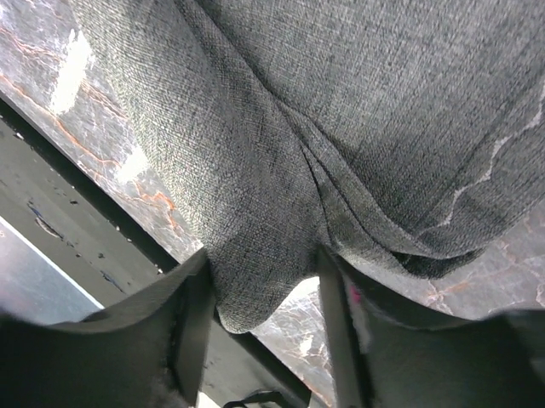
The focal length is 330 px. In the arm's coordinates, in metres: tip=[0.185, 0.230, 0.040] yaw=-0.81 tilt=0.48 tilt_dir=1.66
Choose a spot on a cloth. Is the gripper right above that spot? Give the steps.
Cloth: pixel (370, 129)
Going straight down, the gripper lands at: (266, 251)
Offset right in the image ≈ 0.033 m
Offset up in the image ≈ 0.052 m
Image right, in the arm's axes = (cos(yaw), sin(yaw)) = (cos(-0.81), sin(-0.81)) = (0.689, -0.724)
Image up, in the arm's axes = (-sin(yaw), cos(yaw)) = (0.724, 0.689)
Move = offset right * image right + offset up * image up = 0.033 * (0.689, -0.724) + 0.052 * (0.724, 0.689) = (0.060, 0.012) m
Goal = tip + move = (0.185, 0.230) + (0.060, 0.012) = (0.245, 0.242) m
Length of the move = sqrt(0.060^2 + 0.012^2) = 0.061 m
Lined up (within 0.02 m)? 0.061 >= 0.02, so no
